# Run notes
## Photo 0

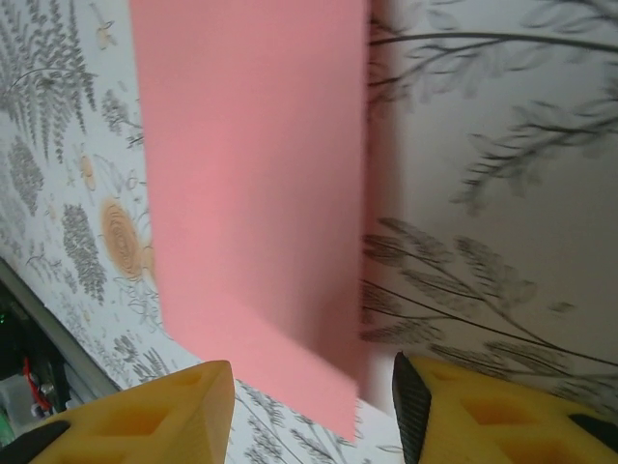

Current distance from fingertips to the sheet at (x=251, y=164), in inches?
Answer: Around 2.4 in
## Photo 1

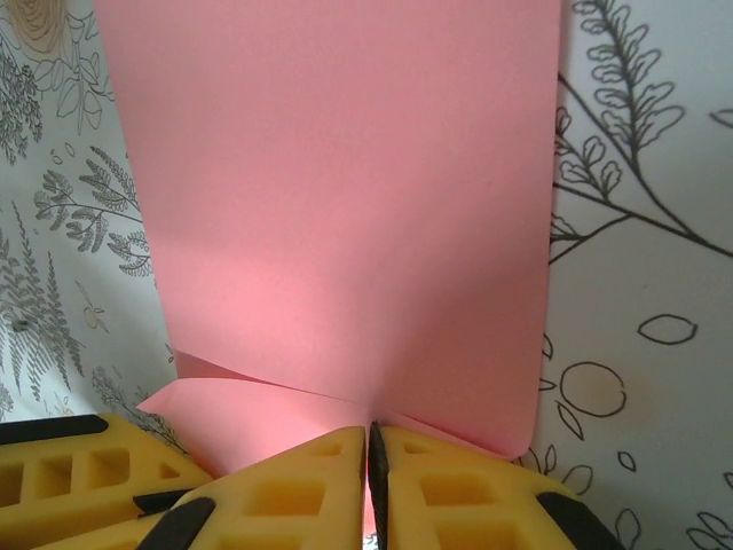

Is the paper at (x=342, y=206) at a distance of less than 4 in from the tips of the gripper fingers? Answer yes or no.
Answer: Yes
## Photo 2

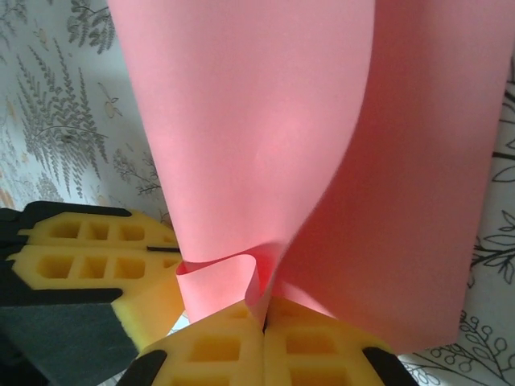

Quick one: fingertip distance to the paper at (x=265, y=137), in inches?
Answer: Around 2.0 in
